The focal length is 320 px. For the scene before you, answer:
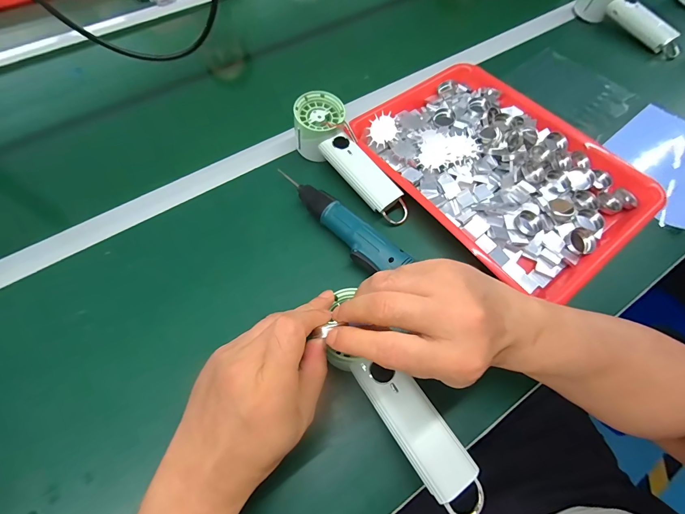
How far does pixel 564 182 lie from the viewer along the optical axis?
0.406 meters

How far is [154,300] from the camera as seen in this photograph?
1.140 feet

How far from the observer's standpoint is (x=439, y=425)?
256 mm

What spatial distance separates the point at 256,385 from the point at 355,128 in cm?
35.1

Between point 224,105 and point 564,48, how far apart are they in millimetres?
1176

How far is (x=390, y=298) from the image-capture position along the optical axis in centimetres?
19.9

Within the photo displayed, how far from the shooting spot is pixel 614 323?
0.278 m

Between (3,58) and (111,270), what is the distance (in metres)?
0.673

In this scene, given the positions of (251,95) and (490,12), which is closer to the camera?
(251,95)

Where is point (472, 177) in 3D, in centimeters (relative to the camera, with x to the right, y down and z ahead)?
(16.5, -10.0, 40.8)

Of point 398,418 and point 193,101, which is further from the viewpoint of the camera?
point 193,101

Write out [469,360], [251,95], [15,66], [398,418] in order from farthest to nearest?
1. [251,95]
2. [15,66]
3. [398,418]
4. [469,360]

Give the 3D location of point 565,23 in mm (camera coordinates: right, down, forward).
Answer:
(421, -440, 608)

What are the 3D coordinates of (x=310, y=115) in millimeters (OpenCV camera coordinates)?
(-41, -178, 405)

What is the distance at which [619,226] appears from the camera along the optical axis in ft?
1.249

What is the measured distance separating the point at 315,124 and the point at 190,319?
271 millimetres

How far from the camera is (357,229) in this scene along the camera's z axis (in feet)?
1.152

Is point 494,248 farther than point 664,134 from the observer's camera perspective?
No

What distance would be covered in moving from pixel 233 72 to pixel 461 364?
58.56 inches

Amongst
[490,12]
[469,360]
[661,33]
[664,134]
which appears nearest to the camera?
[469,360]

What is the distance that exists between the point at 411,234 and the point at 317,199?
12.1 cm

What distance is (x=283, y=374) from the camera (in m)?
0.194

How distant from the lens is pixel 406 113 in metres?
0.455
